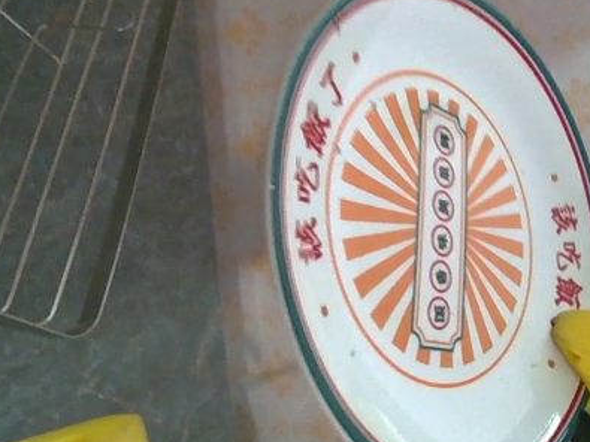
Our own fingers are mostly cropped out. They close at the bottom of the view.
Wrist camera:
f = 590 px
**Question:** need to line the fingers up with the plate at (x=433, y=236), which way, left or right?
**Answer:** Right

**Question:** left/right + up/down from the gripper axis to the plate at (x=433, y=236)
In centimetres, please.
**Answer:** Right: 2.3 cm / down: 2.3 cm

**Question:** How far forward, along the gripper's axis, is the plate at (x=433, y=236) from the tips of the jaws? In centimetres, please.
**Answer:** Roughly 11.5 cm

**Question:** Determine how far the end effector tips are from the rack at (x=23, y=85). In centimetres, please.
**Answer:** Roughly 45.0 cm

